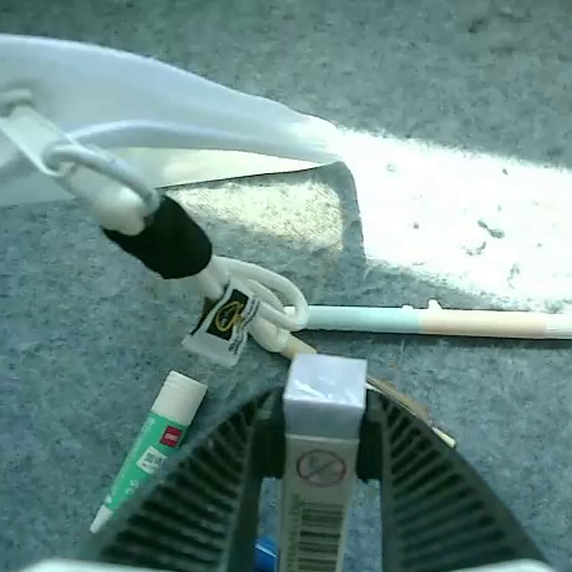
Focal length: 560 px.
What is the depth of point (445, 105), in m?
0.316
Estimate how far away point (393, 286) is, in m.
0.282
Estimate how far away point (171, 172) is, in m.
0.335
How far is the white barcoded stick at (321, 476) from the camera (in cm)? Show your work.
Actual span ≈ 1.6 cm
Endpoints: (284, 475), (356, 478)
Span in the image = √((356 − 284)² + (478 − 475)²) = 72 px
Depth = focal length × actual span / span in the image = 560 × 1.6 / 72 = 12.4 cm
